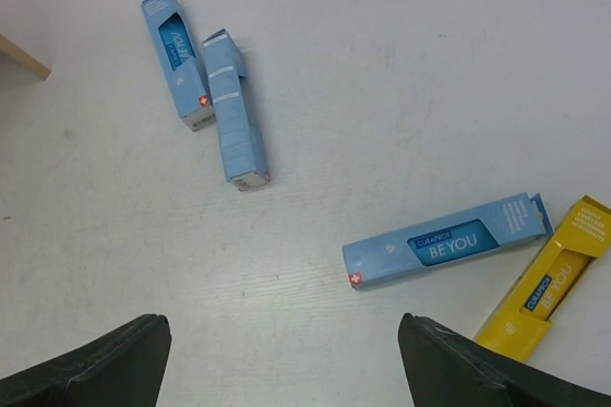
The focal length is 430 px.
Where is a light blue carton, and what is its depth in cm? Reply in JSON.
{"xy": [181, 66], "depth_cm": 45.2}
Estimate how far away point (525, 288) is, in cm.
33.3
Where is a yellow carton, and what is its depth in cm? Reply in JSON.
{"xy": [518, 324], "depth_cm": 33.0}
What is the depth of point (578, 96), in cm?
37.7
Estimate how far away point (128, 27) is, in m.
0.522
